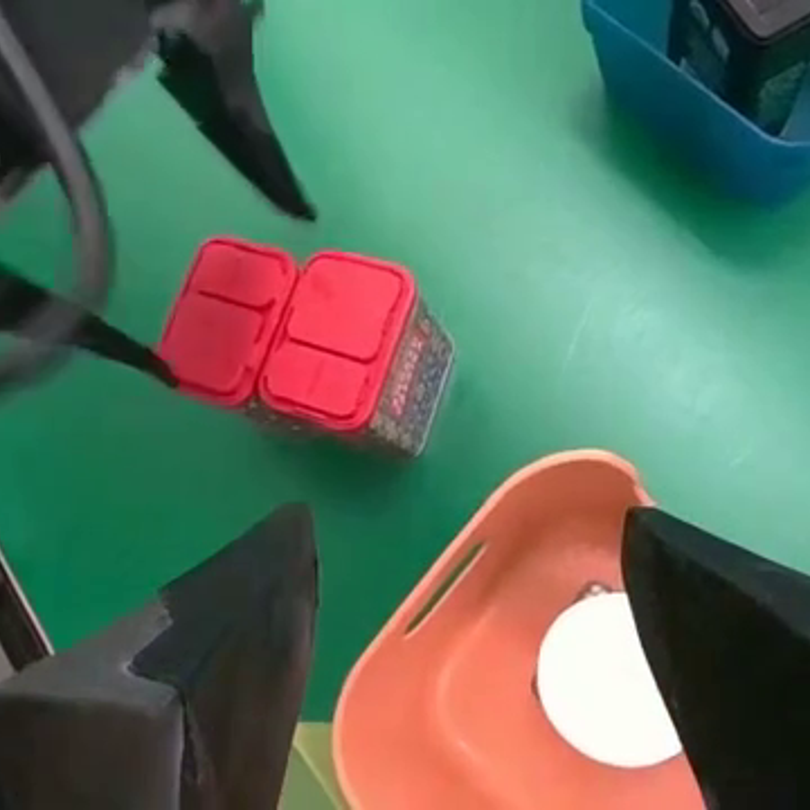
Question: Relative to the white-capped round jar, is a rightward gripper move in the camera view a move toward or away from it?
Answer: toward

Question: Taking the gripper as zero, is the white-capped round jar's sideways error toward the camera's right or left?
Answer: right

